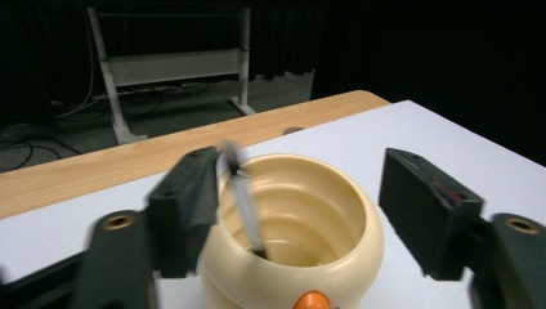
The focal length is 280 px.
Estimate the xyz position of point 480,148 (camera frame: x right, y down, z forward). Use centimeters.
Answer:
(31.0, -0.9, 41.4)

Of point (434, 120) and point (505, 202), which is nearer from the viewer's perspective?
point (505, 202)

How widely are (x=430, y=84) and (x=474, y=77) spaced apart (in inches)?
6.59

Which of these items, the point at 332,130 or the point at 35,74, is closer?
the point at 332,130

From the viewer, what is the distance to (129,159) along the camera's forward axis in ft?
1.129

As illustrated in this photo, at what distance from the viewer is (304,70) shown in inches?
98.66

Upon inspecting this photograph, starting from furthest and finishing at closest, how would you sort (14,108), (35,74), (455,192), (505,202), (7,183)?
1. (14,108)
2. (35,74)
3. (505,202)
4. (7,183)
5. (455,192)

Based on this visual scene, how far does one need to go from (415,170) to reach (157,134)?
1614mm

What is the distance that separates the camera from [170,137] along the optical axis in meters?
0.392

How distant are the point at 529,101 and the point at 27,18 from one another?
78.08 inches

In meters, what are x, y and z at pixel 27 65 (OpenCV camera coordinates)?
(-0.973, -0.356, 1.099)

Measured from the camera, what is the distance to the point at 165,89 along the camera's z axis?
200.3 cm

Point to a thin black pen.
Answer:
[245,206]

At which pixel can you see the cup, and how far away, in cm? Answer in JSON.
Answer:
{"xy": [290, 232], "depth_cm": 21.2}

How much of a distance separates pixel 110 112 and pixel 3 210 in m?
1.642

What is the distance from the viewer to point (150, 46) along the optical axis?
1.436m

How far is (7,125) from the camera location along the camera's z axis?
4.882 ft

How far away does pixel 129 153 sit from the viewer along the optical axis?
353 mm

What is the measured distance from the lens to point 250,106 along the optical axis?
1.948 m
